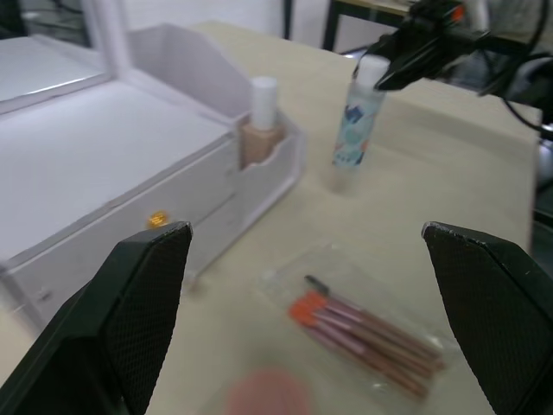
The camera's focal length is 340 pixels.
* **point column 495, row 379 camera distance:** 67 mm
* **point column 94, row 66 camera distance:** 291 mm
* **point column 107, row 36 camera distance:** 275 mm
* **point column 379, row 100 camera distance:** 316 mm
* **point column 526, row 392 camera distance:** 60 mm
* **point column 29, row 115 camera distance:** 245 mm
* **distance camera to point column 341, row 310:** 262 mm
